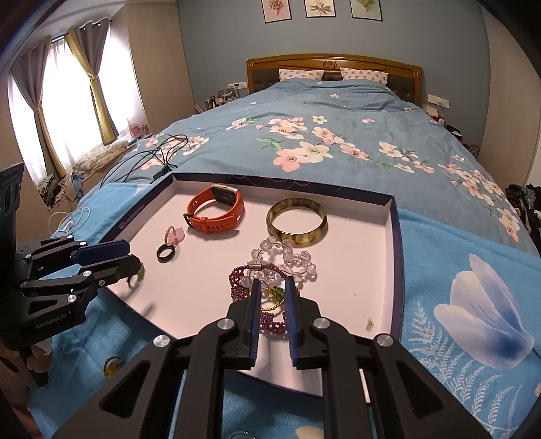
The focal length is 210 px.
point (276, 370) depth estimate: 12cm
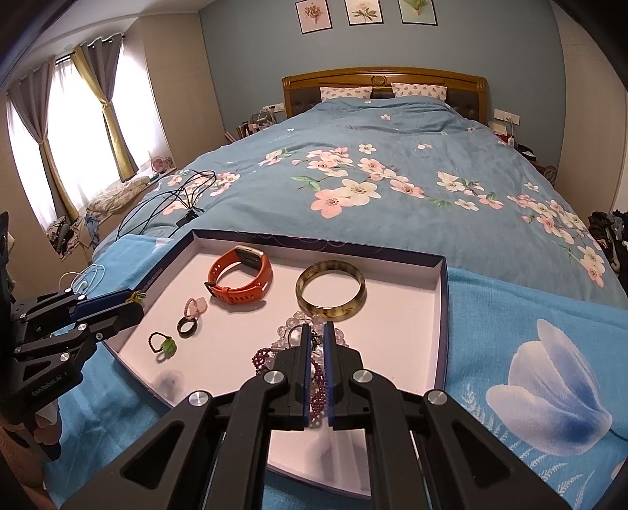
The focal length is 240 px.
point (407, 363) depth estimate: 16cm
